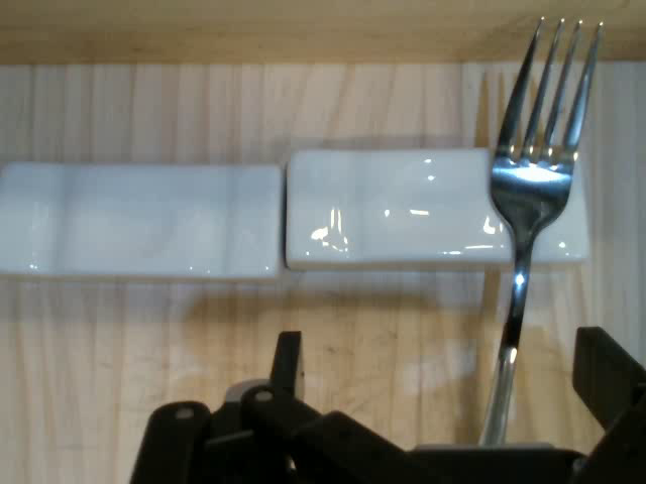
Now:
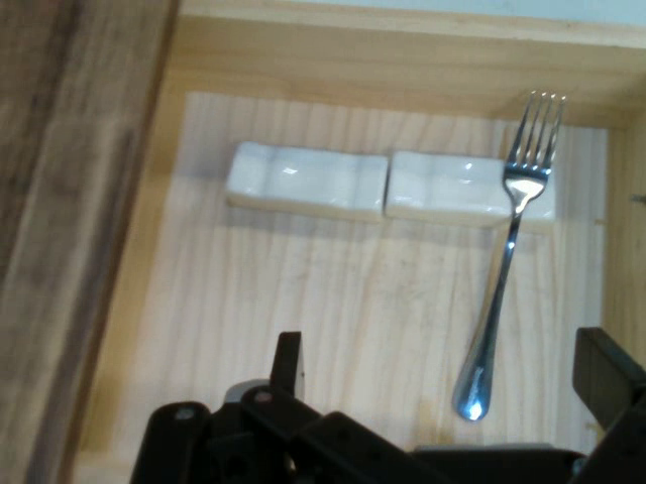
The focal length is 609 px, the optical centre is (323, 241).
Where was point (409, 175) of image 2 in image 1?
[322, 199]
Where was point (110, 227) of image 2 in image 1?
out of view
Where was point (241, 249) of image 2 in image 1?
[43, 357]
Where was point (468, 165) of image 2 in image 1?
[426, 165]
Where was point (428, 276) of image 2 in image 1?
[376, 369]
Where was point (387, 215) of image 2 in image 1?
[291, 268]
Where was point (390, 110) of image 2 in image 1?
[276, 65]
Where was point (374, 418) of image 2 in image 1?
out of view
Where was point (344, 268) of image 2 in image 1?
[230, 371]
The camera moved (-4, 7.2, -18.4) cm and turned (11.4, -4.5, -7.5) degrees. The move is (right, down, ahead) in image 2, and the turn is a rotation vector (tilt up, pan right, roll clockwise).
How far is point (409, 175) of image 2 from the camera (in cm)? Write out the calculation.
Same point in image 1: (322, 199)
Lens distortion: small
With the camera's turn undone = (322, 199) rotated by (-11.4, 4.5, 7.5) degrees = (368, 324)
Shift in y = 324 - 175 = 149 px
Pixels from centre = 324 - 241 = 83 px
Depth = (focal length * move down - pixels from centre * move ahead) / shift = (609 * 7.2 - 83 * (-18.4)) / 149 = (4384.8 - (-1527.2)) / 149 = 5912 / 149 = 39.7 cm
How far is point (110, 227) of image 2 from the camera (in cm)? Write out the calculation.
Same point in image 1: out of view, so can't triangulate
Estimated depth ~ 30.8 cm
